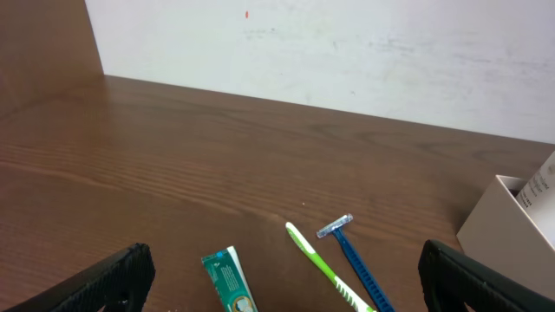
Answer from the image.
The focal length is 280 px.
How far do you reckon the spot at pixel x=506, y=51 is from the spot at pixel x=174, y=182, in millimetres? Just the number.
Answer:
591
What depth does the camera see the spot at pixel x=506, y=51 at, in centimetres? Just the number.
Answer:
48.8
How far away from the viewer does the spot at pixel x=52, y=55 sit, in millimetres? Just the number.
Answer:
543
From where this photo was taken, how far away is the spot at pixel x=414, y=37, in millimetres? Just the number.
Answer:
504
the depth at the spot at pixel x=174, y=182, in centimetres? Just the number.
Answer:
37.2
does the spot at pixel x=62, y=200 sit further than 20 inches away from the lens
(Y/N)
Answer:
N
